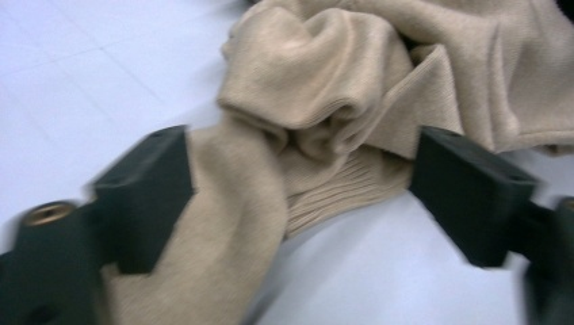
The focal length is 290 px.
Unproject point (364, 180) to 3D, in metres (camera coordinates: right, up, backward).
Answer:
(0.045, -0.010, -0.172)

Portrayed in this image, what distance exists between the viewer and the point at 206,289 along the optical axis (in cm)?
12.3

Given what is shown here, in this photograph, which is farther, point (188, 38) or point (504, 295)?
point (188, 38)

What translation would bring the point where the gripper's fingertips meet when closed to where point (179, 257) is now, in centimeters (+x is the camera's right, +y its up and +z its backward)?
(-5.2, -4.6, -2.0)

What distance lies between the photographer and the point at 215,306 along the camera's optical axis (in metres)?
0.120

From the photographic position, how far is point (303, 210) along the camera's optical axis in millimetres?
152

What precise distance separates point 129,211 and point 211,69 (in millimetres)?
171

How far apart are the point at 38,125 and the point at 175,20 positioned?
13.8 centimetres

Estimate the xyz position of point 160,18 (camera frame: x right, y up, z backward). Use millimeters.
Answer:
(-106, 121, -244)

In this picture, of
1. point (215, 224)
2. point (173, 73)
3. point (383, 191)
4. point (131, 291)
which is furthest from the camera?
point (173, 73)

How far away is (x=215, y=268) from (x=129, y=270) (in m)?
0.062

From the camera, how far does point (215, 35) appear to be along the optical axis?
243 mm

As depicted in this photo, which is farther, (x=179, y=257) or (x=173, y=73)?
(x=173, y=73)

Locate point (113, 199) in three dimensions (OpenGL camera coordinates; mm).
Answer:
(-39, -8, -65)

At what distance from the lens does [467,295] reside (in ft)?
0.461

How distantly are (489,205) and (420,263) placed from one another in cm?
8.9

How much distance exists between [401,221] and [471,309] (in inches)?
1.96

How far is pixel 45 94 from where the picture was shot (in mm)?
173

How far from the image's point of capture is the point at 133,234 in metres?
0.067

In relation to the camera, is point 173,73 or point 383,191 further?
point 173,73

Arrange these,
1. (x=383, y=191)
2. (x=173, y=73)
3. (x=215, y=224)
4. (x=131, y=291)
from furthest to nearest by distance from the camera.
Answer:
1. (x=173, y=73)
2. (x=383, y=191)
3. (x=215, y=224)
4. (x=131, y=291)

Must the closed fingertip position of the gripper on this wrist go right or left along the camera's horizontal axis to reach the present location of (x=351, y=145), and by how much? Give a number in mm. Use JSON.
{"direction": "right", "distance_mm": 28}

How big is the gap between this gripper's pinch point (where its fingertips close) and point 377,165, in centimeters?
8.7

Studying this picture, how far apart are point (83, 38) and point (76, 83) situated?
0.164 feet

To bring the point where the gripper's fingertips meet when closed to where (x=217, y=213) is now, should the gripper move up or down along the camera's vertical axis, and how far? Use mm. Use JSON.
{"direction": "down", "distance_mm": 29}

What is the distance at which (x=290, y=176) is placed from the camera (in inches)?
6.29

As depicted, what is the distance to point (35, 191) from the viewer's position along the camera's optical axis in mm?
137
